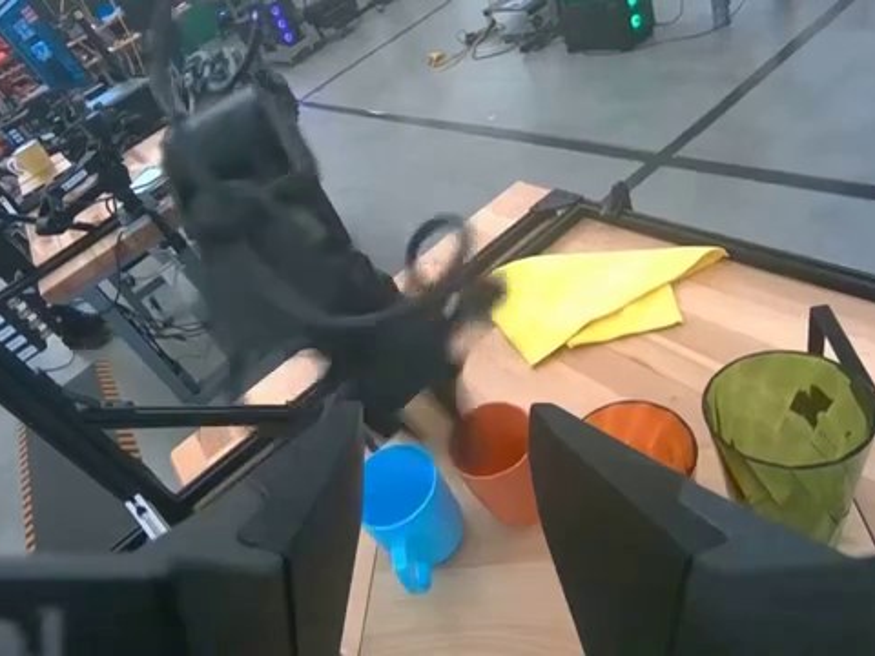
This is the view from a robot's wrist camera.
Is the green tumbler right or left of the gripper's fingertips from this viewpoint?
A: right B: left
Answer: A
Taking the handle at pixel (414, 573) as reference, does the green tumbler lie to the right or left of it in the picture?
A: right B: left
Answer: A
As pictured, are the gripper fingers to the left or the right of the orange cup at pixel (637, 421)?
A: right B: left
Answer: B
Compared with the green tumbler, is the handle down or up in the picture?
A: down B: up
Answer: A
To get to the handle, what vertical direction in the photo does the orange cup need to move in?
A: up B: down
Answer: B
